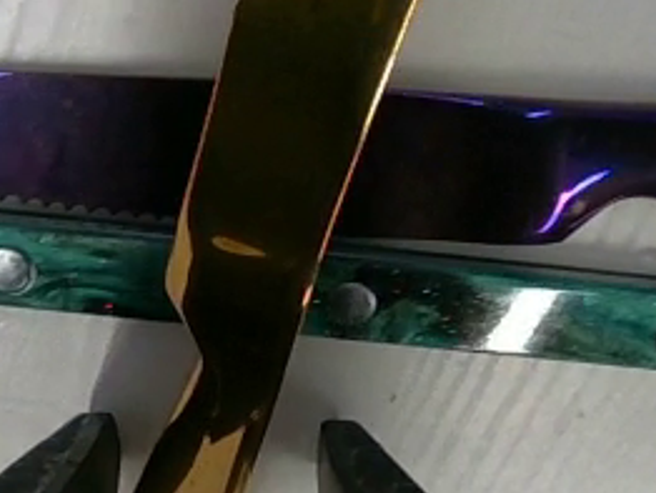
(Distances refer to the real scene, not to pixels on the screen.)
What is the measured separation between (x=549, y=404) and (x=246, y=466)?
47 millimetres

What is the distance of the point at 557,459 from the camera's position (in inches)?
5.88

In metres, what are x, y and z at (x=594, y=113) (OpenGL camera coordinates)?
(0.033, 0.016, -0.127)

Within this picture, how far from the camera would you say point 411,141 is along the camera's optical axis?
12.7 centimetres

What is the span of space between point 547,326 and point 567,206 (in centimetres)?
1.7

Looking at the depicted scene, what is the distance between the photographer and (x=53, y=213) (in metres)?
0.129

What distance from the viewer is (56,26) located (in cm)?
12.0

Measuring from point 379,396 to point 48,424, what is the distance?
0.161ft

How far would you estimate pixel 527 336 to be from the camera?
0.136m

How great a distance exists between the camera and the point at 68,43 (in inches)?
4.74

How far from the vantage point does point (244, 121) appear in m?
0.110

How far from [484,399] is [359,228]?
0.033 m

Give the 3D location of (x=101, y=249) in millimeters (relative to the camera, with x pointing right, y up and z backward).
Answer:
(-30, 0, -127)

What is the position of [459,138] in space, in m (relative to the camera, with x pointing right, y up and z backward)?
(0.016, 0.013, -0.127)

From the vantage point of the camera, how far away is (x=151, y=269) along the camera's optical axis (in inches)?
5.07

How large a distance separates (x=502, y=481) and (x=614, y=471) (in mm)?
17

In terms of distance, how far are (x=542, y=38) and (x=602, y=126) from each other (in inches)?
0.53

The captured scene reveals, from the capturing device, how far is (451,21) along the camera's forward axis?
123mm
